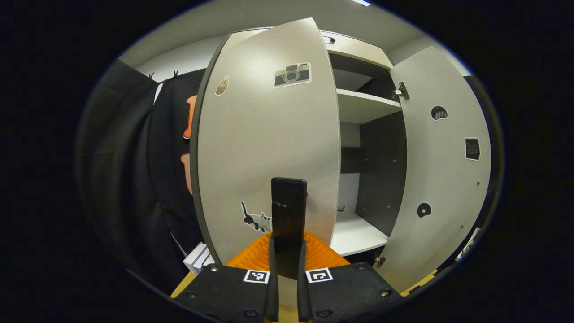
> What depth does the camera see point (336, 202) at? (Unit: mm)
~140 millimeters
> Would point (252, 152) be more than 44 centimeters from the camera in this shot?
No
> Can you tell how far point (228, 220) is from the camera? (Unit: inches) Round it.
~8 inches
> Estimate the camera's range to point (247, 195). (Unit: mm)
~185 millimeters
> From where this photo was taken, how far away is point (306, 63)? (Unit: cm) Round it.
~14 centimeters
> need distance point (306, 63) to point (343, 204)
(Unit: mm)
~587 millimeters
